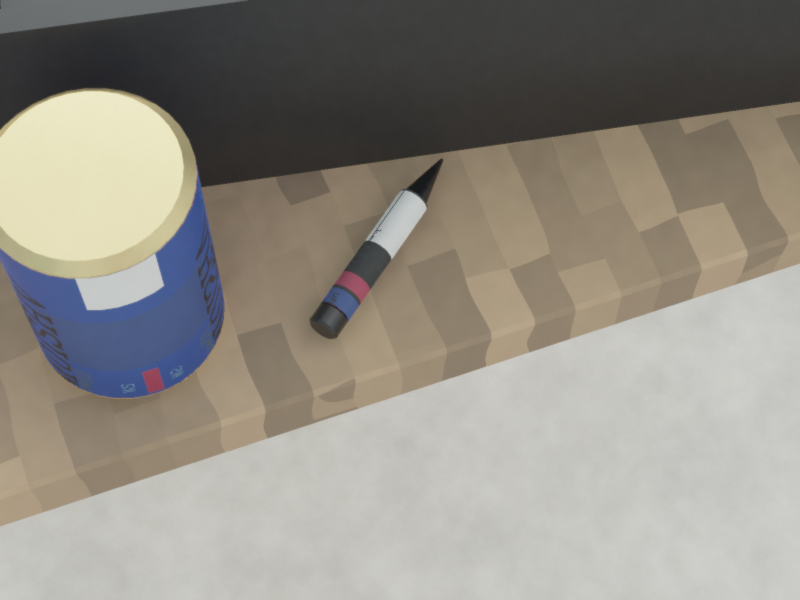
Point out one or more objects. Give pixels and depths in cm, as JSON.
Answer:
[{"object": "can", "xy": [109, 241], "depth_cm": 53.5}]

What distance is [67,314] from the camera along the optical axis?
561mm

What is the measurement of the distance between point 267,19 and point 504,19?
0.292 feet

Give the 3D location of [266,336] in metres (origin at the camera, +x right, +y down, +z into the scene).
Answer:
(-0.053, 0.014, 0.642)

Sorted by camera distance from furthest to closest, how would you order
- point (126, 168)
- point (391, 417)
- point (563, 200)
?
point (391, 417) → point (563, 200) → point (126, 168)

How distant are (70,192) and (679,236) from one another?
0.830ft

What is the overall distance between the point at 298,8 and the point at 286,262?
0.393 feet

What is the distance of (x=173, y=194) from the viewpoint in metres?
0.543

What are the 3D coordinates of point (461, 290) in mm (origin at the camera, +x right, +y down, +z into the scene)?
(25, -4, 651)

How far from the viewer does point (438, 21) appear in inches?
23.48

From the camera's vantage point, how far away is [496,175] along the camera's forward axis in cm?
67.5

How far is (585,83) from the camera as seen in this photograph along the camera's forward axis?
65.1 centimetres

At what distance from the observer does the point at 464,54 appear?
2.028 feet

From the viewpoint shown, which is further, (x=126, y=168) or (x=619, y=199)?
(x=619, y=199)

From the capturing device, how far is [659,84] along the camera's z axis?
2.167 feet

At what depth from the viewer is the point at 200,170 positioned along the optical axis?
0.660 metres

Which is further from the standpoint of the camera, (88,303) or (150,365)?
(150,365)

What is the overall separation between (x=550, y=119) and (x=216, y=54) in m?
0.151
